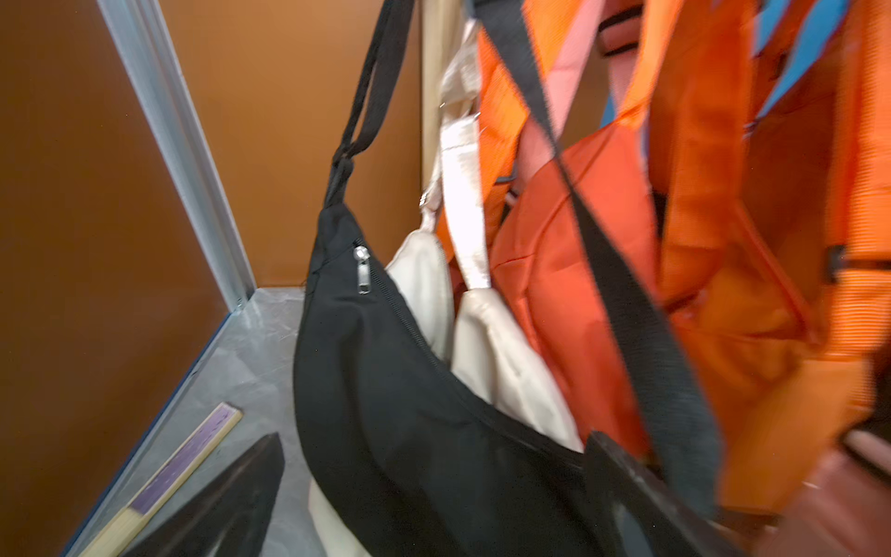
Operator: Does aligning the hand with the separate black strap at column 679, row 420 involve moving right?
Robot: Yes.
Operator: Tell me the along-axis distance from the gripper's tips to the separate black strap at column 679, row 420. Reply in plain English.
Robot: The remaining forward travel before the fingers are even with the separate black strap at column 679, row 420 is 1.9cm.
